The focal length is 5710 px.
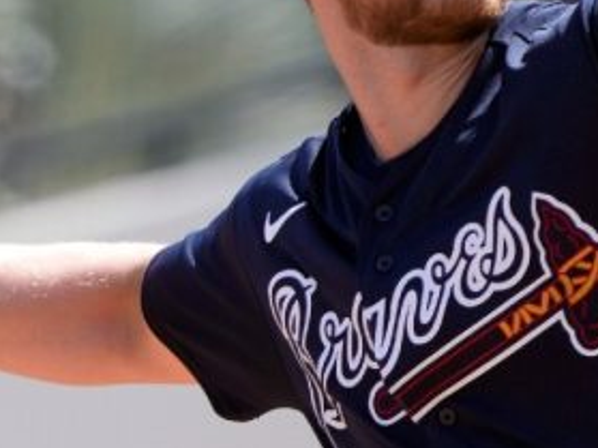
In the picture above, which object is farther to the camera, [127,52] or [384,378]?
[127,52]

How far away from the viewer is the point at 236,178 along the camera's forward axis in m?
24.7

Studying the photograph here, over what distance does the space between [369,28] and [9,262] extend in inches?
54.5

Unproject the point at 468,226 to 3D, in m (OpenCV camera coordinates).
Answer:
(0.23, 0.00, 7.61)

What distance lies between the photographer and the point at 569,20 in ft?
25.0

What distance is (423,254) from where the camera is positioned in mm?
7694

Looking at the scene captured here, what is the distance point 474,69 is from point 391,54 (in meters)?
0.22

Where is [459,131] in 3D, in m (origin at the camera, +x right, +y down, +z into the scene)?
(0.22, -0.13, 7.78)

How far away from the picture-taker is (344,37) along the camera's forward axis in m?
8.37

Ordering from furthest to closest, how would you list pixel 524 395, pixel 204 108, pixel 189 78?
1. pixel 189 78
2. pixel 204 108
3. pixel 524 395

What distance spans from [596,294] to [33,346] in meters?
2.10

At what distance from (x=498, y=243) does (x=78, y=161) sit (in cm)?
2814

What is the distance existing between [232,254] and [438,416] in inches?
47.4

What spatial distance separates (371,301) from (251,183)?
102cm

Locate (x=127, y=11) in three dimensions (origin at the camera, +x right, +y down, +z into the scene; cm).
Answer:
(-127, -157, 4214)

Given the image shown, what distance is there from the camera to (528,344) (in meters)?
7.46

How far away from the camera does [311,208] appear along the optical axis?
8.41 meters

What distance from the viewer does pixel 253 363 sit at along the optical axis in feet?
29.4

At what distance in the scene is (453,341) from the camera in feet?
24.9

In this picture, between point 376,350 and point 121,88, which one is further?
point 121,88

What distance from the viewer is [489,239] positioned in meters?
7.53

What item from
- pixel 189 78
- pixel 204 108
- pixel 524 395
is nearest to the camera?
pixel 524 395
